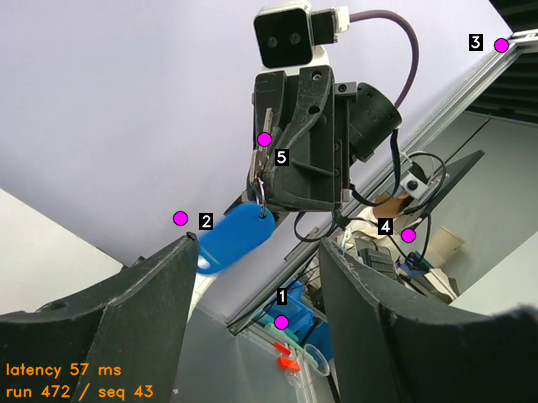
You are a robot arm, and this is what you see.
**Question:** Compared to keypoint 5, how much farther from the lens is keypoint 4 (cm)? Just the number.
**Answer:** 42.8

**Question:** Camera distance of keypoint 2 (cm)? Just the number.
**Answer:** 76.1

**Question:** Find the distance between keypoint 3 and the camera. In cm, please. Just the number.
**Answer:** 69.6

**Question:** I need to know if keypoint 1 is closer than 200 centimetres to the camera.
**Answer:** yes

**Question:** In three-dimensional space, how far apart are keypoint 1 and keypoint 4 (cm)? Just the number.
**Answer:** 63.5

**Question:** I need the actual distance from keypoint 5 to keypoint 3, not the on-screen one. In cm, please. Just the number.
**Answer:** 77.7

